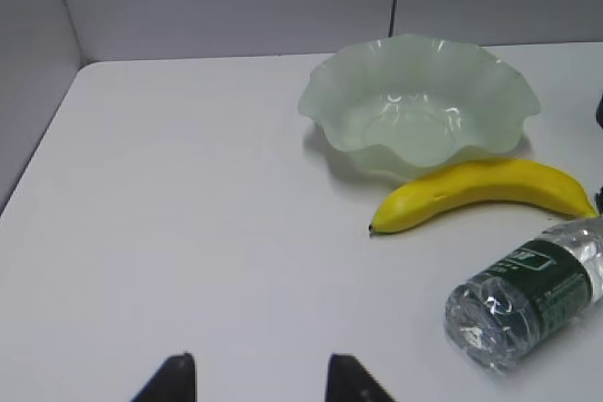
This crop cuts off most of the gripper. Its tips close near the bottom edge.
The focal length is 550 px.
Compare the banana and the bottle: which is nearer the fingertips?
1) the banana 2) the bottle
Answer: 2
